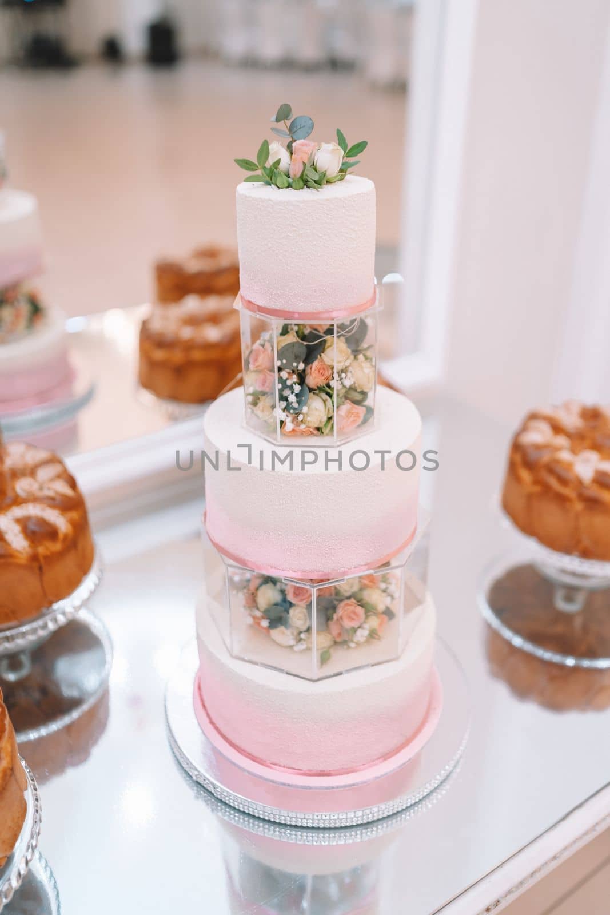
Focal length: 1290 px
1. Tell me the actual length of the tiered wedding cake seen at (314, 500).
0.67 metres
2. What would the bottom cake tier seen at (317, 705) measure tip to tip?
0.25 metres
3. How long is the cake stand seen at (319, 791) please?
0.32 metres
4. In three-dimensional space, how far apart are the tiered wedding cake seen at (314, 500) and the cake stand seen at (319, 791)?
0.35 metres
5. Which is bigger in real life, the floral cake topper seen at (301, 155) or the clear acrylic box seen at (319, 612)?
The clear acrylic box
